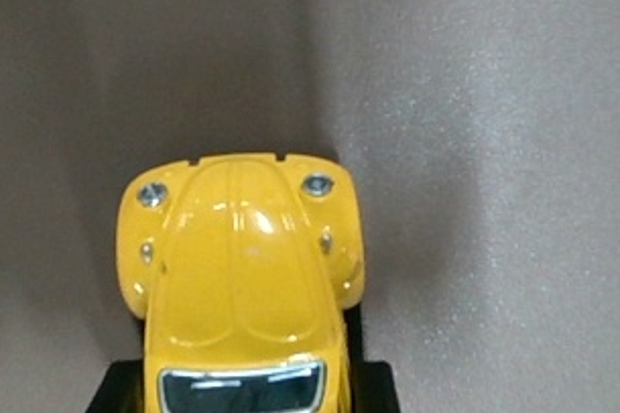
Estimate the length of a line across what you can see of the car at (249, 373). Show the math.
Actual size: about 3.5 cm
Edge pixels: (144, 375), (349, 373)
Size in the image = sqrt((349 - 144)^2 + (375 - 373)^2) = 205 px
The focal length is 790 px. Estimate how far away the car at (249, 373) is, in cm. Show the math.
Distance from the camera = focal length * actual size / size in the image = 790 * 3.5 / 205 = 13.5 cm
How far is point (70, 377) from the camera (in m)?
0.168
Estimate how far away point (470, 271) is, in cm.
16.4
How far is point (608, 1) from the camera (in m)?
0.155
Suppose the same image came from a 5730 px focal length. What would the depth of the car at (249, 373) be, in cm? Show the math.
Distance from the camera = focal length * actual size / size in the image = 5730 * 3.5 / 205 = 97.8 cm
